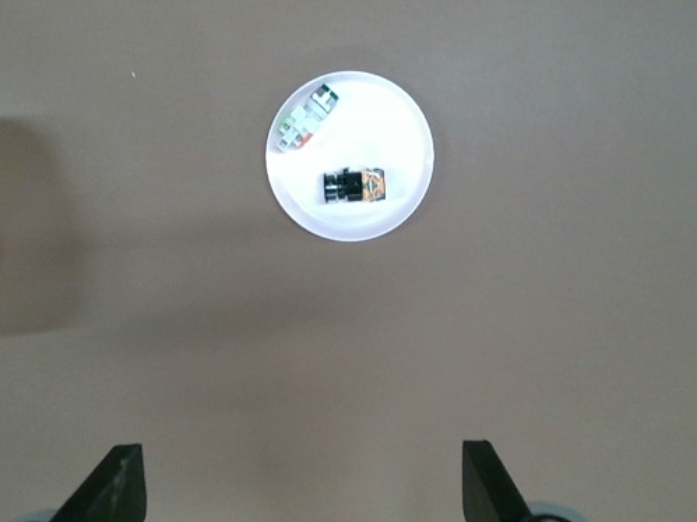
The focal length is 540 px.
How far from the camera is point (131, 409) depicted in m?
0.680

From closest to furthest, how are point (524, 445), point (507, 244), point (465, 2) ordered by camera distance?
1. point (465, 2)
2. point (507, 244)
3. point (524, 445)

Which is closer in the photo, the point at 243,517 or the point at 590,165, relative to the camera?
the point at 590,165

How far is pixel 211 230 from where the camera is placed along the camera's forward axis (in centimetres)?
63.0

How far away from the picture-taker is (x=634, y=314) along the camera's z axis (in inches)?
25.34

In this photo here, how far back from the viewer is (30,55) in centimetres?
59.0

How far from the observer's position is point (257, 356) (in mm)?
662

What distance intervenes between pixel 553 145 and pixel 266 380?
436mm

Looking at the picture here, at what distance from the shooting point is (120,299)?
0.649 metres

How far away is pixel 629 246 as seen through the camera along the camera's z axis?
2.054 feet

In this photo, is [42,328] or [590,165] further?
[42,328]

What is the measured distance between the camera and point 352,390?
0.670m

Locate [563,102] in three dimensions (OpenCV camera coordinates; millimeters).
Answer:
(236, -174, 593)

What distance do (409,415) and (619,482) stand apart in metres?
0.283

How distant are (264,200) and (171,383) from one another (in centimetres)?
26.0

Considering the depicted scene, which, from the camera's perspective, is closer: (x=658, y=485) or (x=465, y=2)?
(x=465, y=2)

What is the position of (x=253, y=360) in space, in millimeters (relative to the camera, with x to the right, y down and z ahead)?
(-117, 123, 663)

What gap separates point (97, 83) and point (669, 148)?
64.4cm

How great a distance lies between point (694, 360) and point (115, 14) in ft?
2.564

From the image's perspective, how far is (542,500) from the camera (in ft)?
2.291

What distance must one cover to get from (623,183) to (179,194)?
1.660 ft

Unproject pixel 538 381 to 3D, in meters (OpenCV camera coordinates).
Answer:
(0.232, 0.147, 0.663)

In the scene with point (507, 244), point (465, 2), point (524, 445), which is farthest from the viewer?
point (524, 445)
